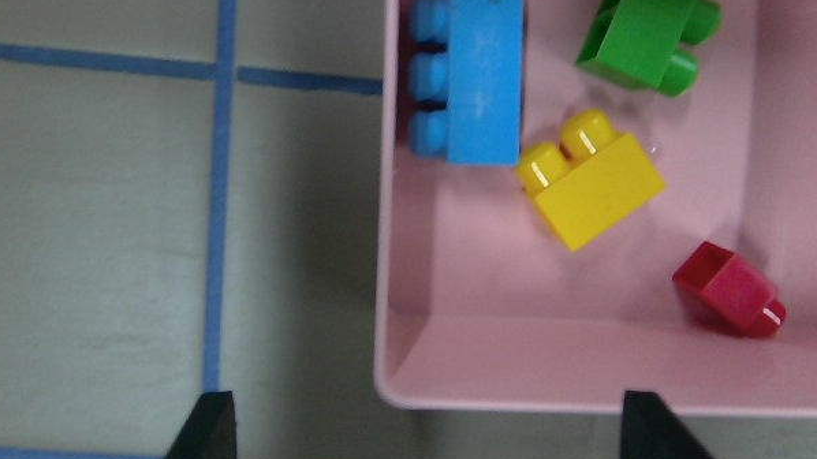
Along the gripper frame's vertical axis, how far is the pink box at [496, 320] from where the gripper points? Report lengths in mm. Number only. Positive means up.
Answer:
-51
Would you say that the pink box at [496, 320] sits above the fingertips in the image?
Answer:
yes
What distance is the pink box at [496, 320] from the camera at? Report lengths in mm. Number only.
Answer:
369
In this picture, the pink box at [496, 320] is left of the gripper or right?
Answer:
right
